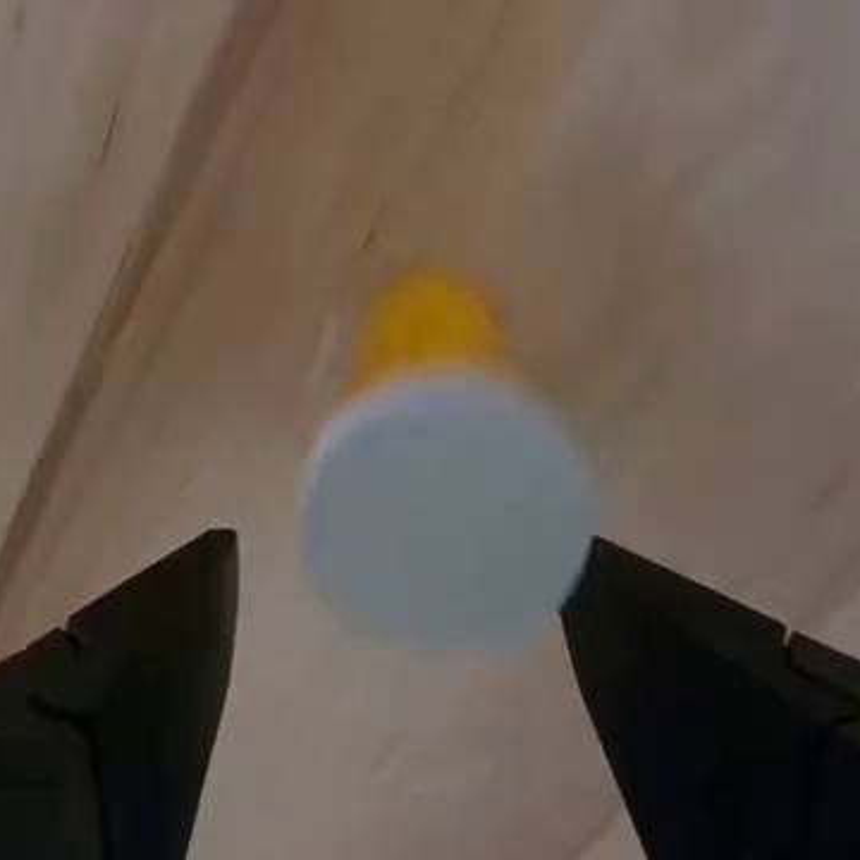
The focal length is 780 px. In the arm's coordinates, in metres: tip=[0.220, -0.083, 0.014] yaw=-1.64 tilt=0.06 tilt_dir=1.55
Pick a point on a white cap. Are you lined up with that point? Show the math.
White cap: pixel (445, 502)
Spot straight below the gripper: (404, 472)
Offset right in the image: about 0.002 m
Offset up in the image: about 0.023 m, ignoring height (the point only appears below the landing spot because of the viewpoint)
Image right, in the arm's axes = (cos(yaw), sin(yaw)) = (cos(-1.64), sin(-1.64)) = (-0.069, -0.998)
Image up, in the arm's axes = (-sin(yaw), cos(yaw)) = (0.998, -0.069)
Move = offset right * image right + offset up * image up = 0.002 * (-0.069, -0.998) + 0.023 * (0.998, -0.069) = (0.023, -0.004) m
Target = tip + move = (0.220, -0.083) + (0.023, -0.004) = (0.243, -0.087) m
Distance to move = sqrt(0.023^2 + (-0.004)^2) = 0.023 m
Lined up (within 0.02 m)? 0.023 >= 0.02, so no
